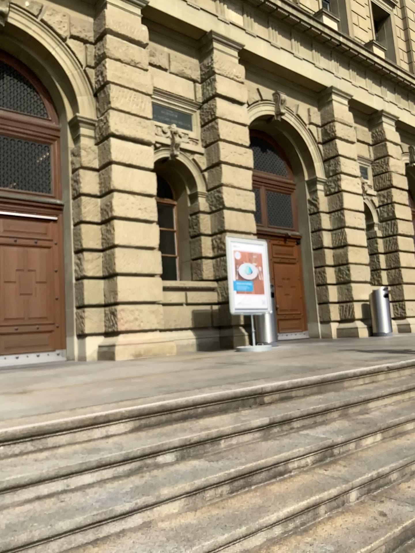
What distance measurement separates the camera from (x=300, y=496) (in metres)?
2.35

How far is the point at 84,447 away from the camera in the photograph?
8.00 ft

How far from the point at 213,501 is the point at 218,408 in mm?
947

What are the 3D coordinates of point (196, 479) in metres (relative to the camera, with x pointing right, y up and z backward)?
(-0.05, -1.05, -2.33)

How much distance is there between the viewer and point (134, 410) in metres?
2.90

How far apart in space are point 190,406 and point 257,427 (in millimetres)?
466

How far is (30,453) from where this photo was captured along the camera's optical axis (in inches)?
91.0

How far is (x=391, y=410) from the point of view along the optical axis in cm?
367

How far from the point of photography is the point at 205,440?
280cm

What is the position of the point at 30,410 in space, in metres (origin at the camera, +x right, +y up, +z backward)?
(-1.01, -0.81, -2.68)

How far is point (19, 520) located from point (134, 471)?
1.99ft

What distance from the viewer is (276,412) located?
329cm

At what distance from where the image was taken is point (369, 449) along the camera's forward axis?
9.94ft

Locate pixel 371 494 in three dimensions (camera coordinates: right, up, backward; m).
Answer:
(0.90, -1.23, -2.55)

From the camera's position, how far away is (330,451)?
9.65ft
